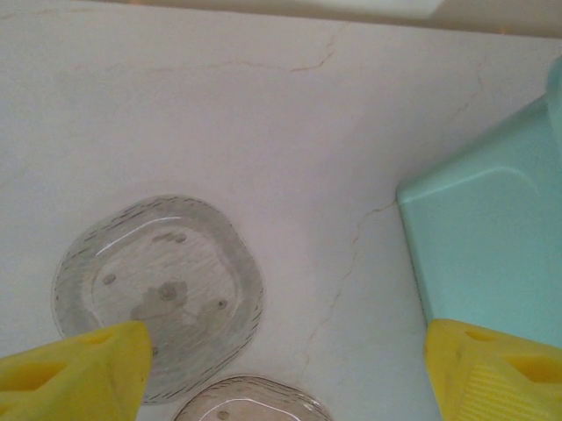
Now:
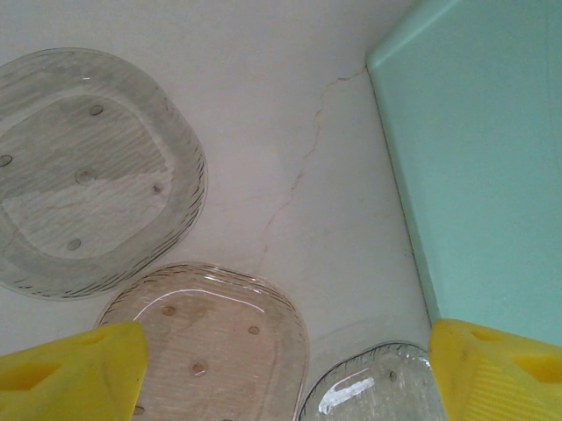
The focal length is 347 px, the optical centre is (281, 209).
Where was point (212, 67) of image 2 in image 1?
[273, 203]
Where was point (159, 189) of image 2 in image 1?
[223, 306]
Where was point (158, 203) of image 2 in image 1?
[223, 318]
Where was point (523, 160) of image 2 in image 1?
[533, 314]
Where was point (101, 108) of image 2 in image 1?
[185, 236]
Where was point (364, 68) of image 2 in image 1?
[395, 201]
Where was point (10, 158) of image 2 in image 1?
[113, 277]
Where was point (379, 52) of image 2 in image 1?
[408, 192]
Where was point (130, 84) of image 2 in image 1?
[209, 218]
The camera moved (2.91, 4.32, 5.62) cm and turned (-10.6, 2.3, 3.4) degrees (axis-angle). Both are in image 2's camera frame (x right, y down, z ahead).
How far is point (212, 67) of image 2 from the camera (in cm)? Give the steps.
Match in image 1: (273, 203)
Lens distortion: small
With the camera's turn undone = (273, 203) rotated by (10.6, -2.3, -3.4) degrees = (256, 139)
Parallax in y = 139 - 67 = 72 px
Pixels from centre = 139 - 209 = -70 px
Depth = (focal length * move down - pixels from centre * move ahead) / parallax = (347 * 4.32 - (-70) * 5.62) / 72 = (1499.04 - (-393.4)) / 72 = 1892.44 / 72 = 26.3 cm
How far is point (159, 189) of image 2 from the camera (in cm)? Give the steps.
Match in image 1: (223, 306)
Lens distortion: small
With the camera's turn undone = (223, 306) rotated by (10.6, -2.3, -3.4) degrees = (215, 243)
Parallax in x = 215 - 159 = 56 px
Pixels from centre = 215 - 281 = -66 px
Depth = (focal length * move right - pixels from centre * move ahead) / parallax = (347 * 2.91 - (-66) * 5.62) / 56 = (1009.77 - (-370.92)) / 56 = 1380.69 / 56 = 24.7 cm
